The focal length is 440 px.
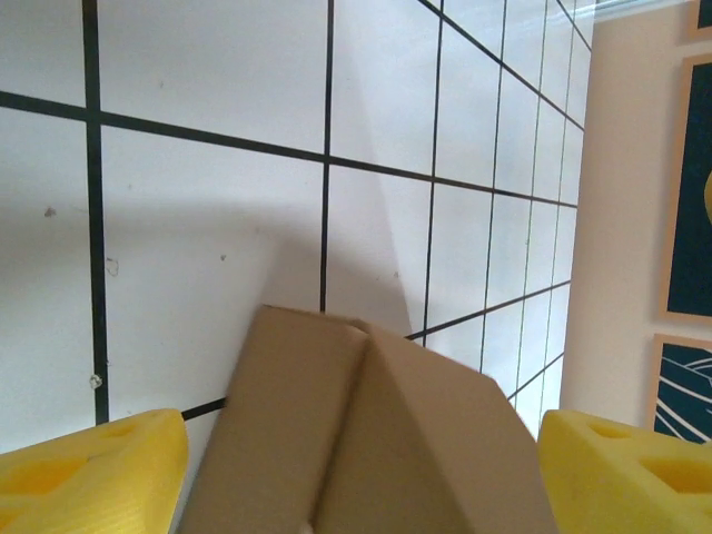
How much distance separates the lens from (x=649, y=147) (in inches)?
22.29

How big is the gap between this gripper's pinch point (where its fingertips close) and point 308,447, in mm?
54

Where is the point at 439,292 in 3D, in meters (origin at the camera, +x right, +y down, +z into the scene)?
(0.059, 0.016, 0.303)

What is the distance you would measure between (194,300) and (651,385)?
641 mm

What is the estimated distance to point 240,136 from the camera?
0.546ft

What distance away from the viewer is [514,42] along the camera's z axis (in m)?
0.363

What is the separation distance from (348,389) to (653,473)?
8.7cm

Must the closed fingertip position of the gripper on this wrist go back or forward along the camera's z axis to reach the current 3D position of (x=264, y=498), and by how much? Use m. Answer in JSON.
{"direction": "forward", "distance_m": 0.049}

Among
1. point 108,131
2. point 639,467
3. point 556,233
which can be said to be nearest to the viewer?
point 639,467

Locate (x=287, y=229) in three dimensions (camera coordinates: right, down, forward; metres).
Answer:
(-0.028, -0.017, 0.189)

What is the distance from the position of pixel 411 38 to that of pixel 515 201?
205 millimetres

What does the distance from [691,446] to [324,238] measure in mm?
159

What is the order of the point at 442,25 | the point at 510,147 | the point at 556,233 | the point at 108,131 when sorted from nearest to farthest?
the point at 108,131 < the point at 442,25 < the point at 510,147 < the point at 556,233

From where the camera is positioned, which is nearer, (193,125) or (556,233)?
(193,125)

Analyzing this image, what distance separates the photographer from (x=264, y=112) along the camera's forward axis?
0.174 metres

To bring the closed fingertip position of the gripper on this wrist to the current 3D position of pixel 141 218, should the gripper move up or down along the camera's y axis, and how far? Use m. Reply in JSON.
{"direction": "up", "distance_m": 0.050}

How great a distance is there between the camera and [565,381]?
25.26 inches

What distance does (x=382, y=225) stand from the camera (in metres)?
0.242

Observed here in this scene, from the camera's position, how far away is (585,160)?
1.994 feet

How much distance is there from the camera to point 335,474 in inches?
5.30

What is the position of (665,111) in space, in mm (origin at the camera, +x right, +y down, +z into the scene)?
(397, -201, 554)

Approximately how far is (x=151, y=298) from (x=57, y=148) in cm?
5.2

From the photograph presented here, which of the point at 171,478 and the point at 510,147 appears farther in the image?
the point at 510,147

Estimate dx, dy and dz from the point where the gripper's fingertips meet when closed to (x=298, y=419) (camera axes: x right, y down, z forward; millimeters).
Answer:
(-20, 16, 53)

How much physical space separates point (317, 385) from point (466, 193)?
219 mm

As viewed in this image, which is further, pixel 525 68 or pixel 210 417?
pixel 525 68

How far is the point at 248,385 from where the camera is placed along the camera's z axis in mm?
167
